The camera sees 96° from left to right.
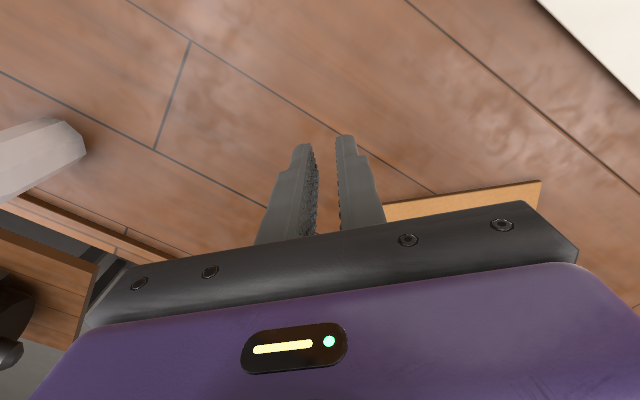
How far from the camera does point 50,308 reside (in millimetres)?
1079

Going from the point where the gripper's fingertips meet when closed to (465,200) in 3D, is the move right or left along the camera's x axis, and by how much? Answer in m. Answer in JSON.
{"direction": "right", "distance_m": 0.183}

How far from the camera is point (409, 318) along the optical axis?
5.0 cm

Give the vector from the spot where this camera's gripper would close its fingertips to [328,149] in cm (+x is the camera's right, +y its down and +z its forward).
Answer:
(0.6, -3.4, 16.7)

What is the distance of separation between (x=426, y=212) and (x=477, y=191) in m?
0.07

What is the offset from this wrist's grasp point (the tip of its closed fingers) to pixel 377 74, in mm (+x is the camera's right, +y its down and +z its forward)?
(56, -105, 122)

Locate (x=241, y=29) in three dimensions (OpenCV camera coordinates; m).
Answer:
(-0.078, -0.169, 0.288)

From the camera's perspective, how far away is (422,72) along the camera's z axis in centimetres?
30.4

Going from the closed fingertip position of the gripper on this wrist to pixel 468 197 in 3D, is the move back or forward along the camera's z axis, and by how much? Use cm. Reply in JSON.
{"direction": "forward", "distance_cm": 18.7}

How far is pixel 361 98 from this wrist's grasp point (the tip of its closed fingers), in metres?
0.17

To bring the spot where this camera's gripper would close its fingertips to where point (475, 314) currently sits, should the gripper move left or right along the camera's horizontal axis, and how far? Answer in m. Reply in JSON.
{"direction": "right", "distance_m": 0.021}

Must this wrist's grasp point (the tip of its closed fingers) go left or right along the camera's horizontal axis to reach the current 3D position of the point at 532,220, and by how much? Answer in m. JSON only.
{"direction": "right", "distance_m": 0.043}

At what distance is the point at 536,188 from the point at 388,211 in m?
0.18

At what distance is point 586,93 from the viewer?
0.31m

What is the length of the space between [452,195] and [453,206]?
17 millimetres

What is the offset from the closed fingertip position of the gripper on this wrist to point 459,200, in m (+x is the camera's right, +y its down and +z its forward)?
(0.175, 0.028, 0.189)

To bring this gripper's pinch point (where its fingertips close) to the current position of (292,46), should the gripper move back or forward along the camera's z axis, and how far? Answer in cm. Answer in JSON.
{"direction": "forward", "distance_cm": 11.1}

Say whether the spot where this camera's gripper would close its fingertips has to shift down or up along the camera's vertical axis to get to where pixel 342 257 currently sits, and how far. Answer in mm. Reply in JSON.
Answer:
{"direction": "down", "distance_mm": 41}

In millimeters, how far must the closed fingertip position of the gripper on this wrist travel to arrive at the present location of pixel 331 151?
171

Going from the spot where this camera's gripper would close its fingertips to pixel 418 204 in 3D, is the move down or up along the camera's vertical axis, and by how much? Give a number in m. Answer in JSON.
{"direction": "down", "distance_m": 0.033}
